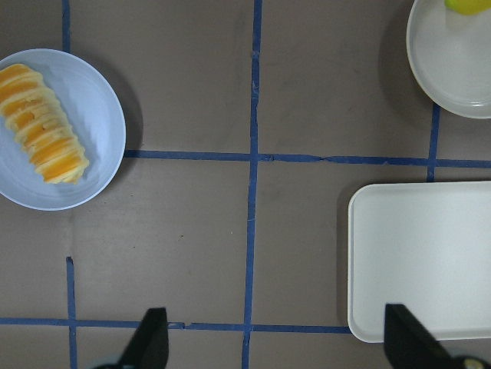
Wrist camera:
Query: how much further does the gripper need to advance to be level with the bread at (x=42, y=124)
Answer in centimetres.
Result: Around 27.5 centimetres forward.
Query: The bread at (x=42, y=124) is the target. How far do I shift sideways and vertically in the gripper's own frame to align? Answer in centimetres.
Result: Move 25.6 centimetres left and 10.0 centimetres up.
